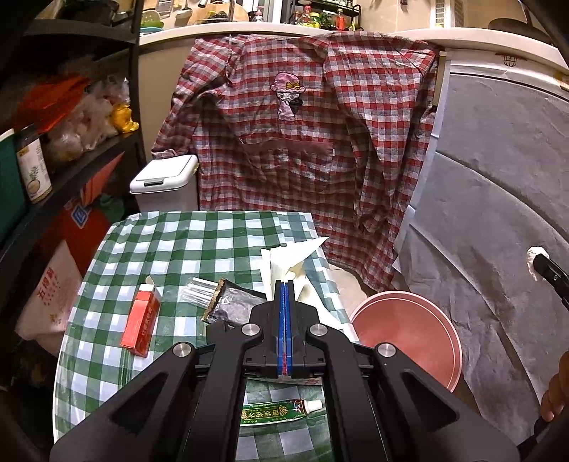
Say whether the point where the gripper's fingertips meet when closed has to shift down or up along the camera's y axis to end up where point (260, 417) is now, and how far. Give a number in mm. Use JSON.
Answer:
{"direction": "down", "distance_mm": 172}

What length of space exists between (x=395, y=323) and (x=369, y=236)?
0.323 meters

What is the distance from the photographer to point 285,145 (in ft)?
2.117

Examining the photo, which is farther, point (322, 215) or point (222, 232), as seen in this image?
point (322, 215)

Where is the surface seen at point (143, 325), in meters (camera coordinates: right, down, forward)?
(-0.186, 0.124, 0.223)

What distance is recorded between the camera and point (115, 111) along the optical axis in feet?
1.631

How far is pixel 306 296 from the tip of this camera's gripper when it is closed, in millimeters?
38

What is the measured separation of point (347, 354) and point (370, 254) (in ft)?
2.180

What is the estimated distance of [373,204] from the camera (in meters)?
0.561

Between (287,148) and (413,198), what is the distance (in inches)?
15.72

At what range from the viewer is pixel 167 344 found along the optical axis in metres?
0.234

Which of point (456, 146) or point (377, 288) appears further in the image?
point (377, 288)

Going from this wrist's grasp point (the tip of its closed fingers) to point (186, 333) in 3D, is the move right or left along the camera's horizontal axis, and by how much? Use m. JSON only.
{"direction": "left", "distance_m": 0.135}

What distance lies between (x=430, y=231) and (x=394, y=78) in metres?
0.371

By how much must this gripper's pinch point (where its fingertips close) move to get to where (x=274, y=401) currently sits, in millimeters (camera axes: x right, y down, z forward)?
(-12, 163, 66)

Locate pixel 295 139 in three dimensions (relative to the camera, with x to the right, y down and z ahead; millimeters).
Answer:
(31, -279, 621)

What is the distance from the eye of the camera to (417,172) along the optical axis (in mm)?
453

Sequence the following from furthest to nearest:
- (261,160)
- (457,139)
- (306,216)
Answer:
(261,160) → (306,216) → (457,139)

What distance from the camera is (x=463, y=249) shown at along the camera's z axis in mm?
325

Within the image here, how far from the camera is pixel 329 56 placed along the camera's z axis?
42.7cm

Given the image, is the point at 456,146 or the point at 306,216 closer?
the point at 456,146

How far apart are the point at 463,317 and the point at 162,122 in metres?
1.024

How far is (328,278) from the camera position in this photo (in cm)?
36.0

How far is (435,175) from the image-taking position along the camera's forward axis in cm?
39.3

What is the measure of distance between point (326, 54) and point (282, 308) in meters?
0.618

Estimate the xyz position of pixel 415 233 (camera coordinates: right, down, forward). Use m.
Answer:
(0.316, 0.005, 0.464)

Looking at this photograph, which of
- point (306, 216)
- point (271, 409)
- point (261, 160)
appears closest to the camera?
point (271, 409)
